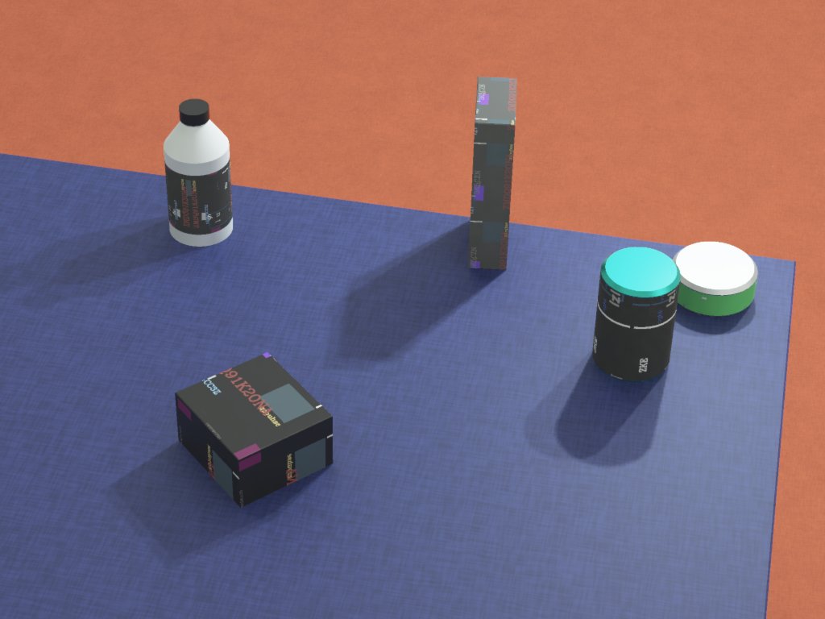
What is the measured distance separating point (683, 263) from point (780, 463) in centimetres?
103.9

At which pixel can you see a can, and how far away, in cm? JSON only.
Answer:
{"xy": [636, 313], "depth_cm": 180.5}

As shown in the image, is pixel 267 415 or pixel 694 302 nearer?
pixel 267 415

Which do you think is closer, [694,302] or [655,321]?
[655,321]

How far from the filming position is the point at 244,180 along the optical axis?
3443 mm

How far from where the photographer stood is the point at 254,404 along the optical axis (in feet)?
5.707

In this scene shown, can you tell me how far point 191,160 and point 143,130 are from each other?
5.387 feet

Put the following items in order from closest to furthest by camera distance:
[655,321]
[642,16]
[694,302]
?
[655,321] → [694,302] → [642,16]

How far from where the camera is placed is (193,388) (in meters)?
1.755

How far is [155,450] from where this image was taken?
5.828 ft

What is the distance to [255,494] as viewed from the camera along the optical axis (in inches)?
67.88

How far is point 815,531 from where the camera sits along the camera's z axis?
9.198 ft

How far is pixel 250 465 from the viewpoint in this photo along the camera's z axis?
1.698 meters

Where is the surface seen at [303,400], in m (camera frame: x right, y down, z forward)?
(-0.097, 0.081, 1.744)

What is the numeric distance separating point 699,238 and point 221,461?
176.4 centimetres

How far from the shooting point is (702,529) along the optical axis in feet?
5.620

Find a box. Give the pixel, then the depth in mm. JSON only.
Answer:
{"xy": [254, 429], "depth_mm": 1714}

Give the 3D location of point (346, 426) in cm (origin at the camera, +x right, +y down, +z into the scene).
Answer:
(-6.0, 10.8, 180.6)

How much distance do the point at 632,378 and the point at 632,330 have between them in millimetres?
59
